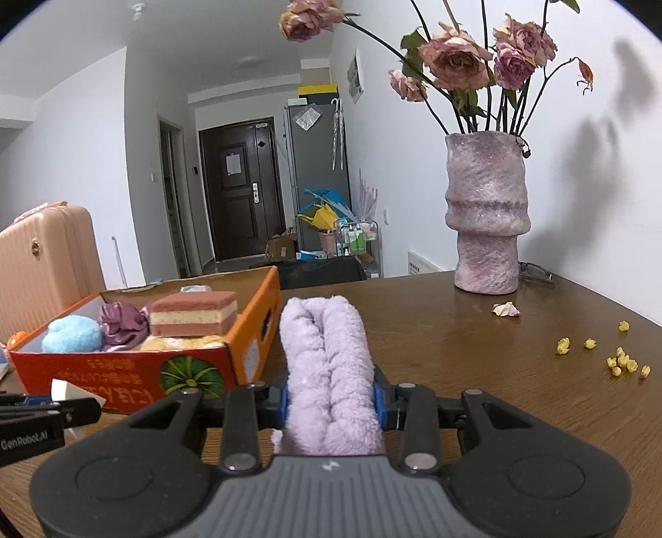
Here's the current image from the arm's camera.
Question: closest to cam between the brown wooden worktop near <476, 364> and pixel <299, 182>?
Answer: brown wooden worktop near <476, 364>

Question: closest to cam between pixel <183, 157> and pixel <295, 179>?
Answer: pixel <295, 179>

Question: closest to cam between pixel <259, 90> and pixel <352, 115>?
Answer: pixel <352, 115>

